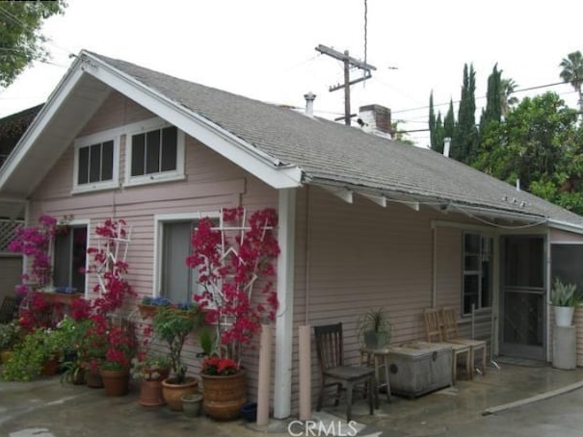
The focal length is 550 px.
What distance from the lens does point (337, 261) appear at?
21.8 feet

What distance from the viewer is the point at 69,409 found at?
6.37m

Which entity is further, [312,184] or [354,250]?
[354,250]

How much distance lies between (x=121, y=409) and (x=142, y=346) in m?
1.54

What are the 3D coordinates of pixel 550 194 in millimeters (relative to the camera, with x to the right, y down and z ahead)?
(8392, -764, 17671)

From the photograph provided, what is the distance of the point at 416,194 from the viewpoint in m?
6.62

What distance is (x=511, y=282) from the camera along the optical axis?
975cm

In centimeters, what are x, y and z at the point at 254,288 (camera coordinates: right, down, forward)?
(-42, 80, 627)

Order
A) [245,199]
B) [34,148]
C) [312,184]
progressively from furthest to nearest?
1. [34,148]
2. [245,199]
3. [312,184]

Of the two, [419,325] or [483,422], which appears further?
[419,325]

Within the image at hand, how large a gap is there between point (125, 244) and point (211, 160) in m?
2.22

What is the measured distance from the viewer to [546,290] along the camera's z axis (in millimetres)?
9107

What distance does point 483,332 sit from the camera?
945 cm

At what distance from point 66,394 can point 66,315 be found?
2226 mm

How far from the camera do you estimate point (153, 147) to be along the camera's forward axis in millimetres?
8056

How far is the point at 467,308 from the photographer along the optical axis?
9.18m

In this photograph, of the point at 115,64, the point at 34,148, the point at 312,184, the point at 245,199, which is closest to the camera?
the point at 312,184

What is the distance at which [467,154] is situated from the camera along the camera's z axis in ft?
73.3

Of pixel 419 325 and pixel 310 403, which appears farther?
pixel 419 325

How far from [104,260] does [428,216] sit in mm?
4899

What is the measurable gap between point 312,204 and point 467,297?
4228 millimetres

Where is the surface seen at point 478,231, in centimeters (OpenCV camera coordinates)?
(325, 23, 949)

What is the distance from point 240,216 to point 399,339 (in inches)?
119
